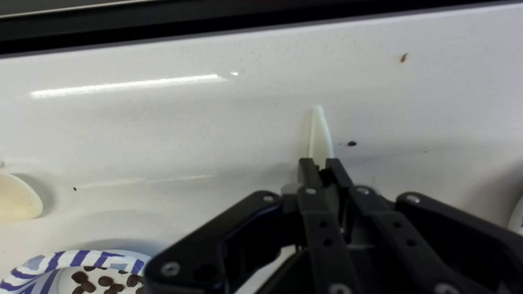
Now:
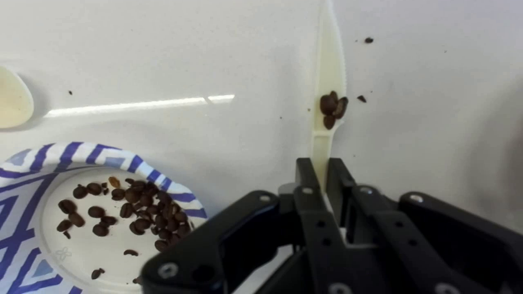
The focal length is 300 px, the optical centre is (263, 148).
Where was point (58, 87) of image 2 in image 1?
[63, 185]
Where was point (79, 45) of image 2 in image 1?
[79, 150]
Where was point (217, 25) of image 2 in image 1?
[208, 132]
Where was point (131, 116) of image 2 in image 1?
[132, 206]
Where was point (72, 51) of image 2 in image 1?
[73, 155]
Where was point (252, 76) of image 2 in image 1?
[242, 174]
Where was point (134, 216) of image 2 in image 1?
[139, 283]
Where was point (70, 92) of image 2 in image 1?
[74, 188]
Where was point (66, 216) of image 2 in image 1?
[79, 284]
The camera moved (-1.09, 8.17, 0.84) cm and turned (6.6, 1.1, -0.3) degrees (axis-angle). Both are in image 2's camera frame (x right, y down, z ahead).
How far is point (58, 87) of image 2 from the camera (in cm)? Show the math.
In image 1: (63, 185)
Lens distortion: small
With the camera's turn undone = (63, 185) rotated by (-6.6, -1.1, 0.3) degrees = (50, 220)
Disparity in y = 220 - 87 = 133 px
Pixels from centre = 220 - 148 = 72 px
Depth = (focal length * move down - pixels from centre * move ahead) / disparity = (300 * 8.17 - 72 * 0.84) / 133 = (2451 - 60.48) / 133 = 2390.52 / 133 = 18.0 cm
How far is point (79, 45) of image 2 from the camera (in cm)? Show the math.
In image 1: (79, 150)
Lens distortion: small
With the camera's turn undone = (79, 150) rotated by (-6.6, -1.1, 0.3) degrees = (69, 184)
Disparity in y = 184 - 45 = 139 px
Pixels from centre = 184 - 148 = 36 px
Depth = (focal length * move down - pixels from centre * move ahead) / disparity = (300 * 8.17 - 36 * 0.84) / 139 = (2451 - 30.24) / 139 = 2420.76 / 139 = 17.4 cm
